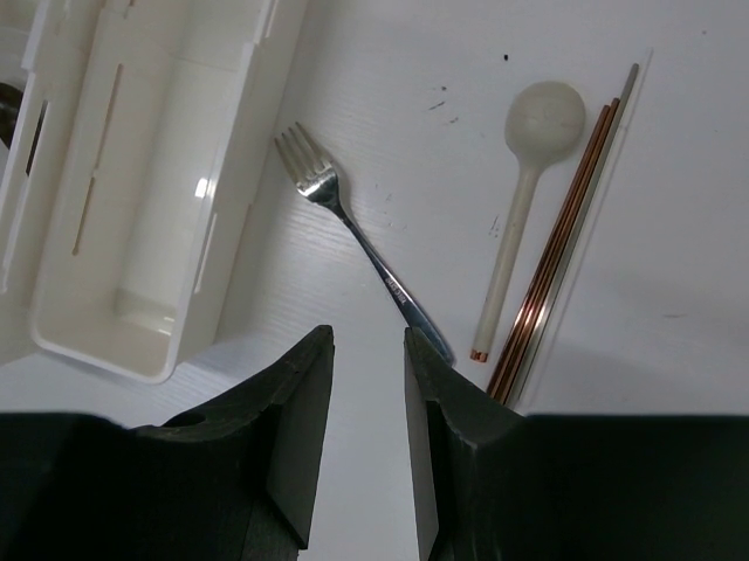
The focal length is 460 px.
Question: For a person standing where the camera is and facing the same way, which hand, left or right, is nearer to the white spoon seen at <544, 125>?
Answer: right

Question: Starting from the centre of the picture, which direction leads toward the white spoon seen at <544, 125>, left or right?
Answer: right

